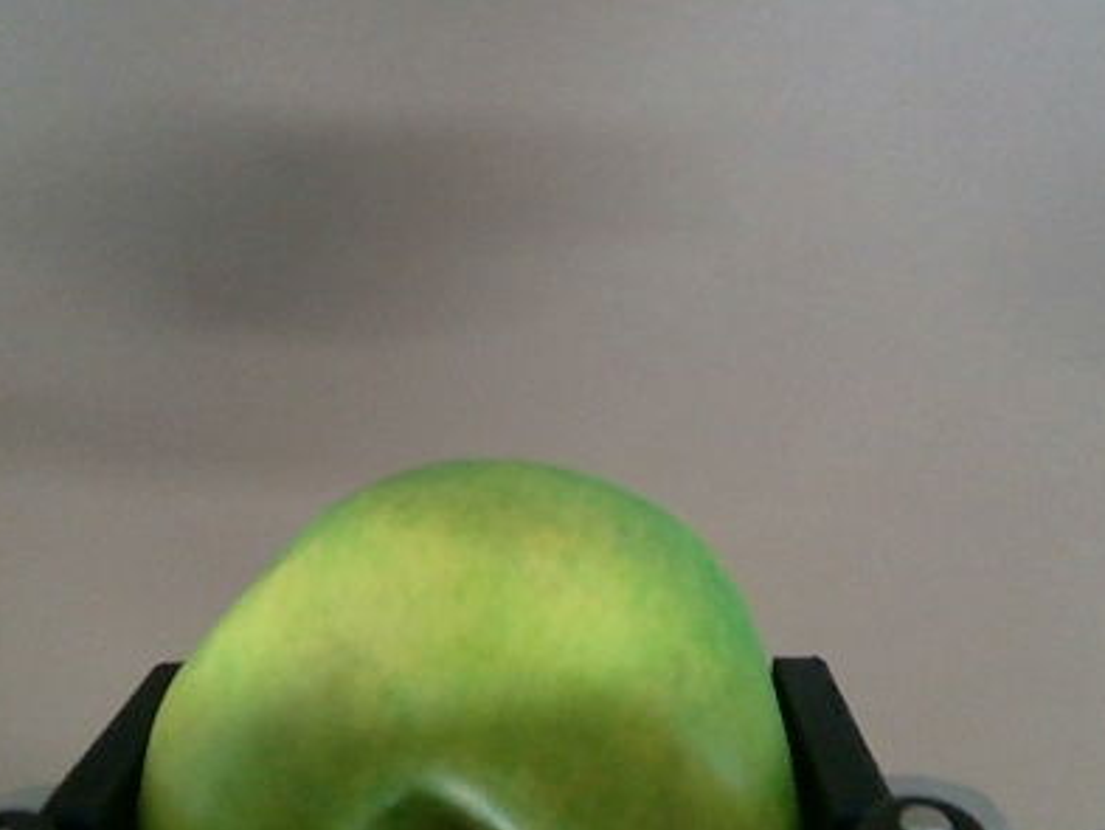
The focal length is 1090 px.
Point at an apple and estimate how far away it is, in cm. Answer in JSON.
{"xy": [479, 738], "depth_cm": 11.3}
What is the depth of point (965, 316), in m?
0.394
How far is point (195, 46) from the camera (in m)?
0.373
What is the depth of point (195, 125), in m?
0.385
